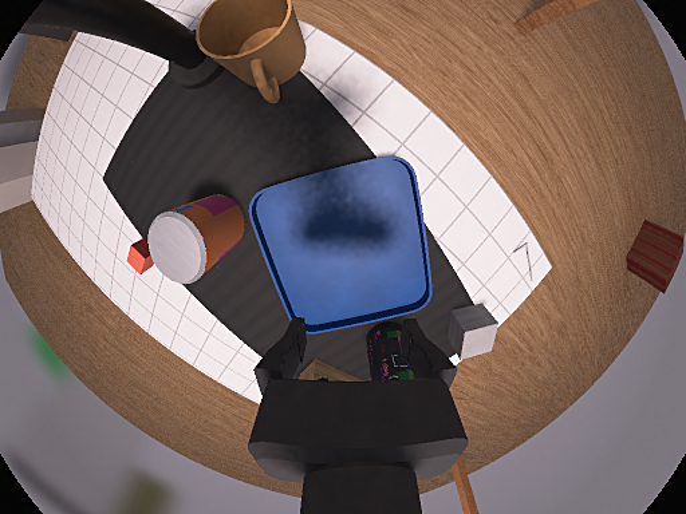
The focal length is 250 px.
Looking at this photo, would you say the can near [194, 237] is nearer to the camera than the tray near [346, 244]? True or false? True.
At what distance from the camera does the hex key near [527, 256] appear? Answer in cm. Approx. 31.7 cm.
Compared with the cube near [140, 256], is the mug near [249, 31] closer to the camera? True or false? True.
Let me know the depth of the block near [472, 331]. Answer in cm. Approx. 29.6 cm.
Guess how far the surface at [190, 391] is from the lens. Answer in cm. Approx. 159.7 cm.
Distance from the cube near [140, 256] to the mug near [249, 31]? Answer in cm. Approx. 33.7 cm.
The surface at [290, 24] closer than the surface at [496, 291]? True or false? True.
